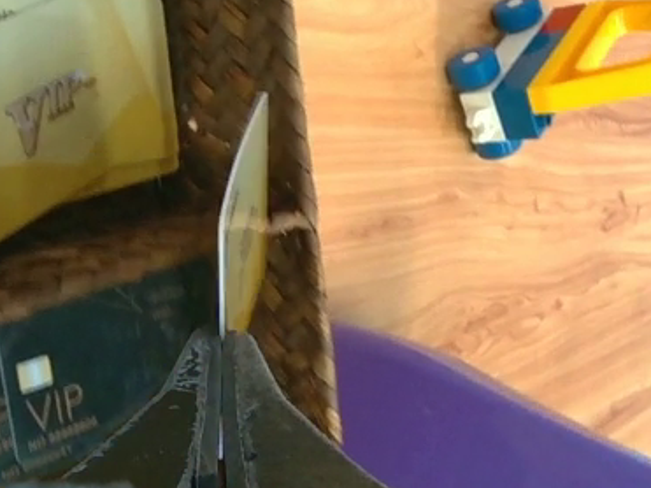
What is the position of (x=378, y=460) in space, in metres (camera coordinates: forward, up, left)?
(0.301, -0.085, -0.020)

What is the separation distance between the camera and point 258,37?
0.233 meters

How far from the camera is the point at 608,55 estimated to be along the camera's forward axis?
1.479 ft

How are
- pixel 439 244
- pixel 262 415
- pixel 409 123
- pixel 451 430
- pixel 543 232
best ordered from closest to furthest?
pixel 262 415
pixel 451 430
pixel 409 123
pixel 439 244
pixel 543 232

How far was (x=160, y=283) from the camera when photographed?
0.251 m

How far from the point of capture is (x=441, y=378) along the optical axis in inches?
12.31

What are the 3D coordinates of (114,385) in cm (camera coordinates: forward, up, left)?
(24.2, -4.6, 6.9)

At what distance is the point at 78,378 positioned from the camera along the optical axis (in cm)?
23.1

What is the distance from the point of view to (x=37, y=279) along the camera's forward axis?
17.8cm

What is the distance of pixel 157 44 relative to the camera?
0.245 metres

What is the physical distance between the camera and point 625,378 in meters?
0.693

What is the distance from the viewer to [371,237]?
1.298ft

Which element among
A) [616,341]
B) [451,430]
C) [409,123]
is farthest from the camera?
[616,341]

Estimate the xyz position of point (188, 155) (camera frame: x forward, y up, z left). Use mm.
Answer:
(261, 31, 48)

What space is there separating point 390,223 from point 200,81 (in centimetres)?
17.9

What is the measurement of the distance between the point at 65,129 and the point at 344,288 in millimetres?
191

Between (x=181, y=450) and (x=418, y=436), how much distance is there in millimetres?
227

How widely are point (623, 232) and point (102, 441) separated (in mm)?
541

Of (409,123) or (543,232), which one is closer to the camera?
(409,123)

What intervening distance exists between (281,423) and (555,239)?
50.1 centimetres

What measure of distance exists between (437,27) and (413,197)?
0.097 m

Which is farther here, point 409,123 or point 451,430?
point 409,123

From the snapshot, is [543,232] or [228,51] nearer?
[228,51]
